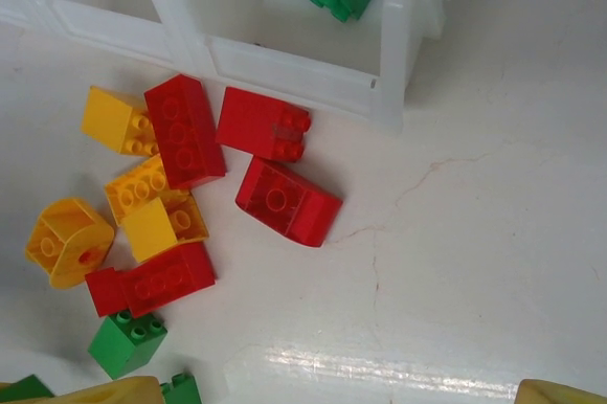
If this image is rotated 90 degrees clockwise, would the red sloped lego @ (180, 112) end up above or below the gripper?
Answer: above
To bring the green brick @ (124, 344) to the middle of the view, should the image content be dragged left or right?
Answer: right
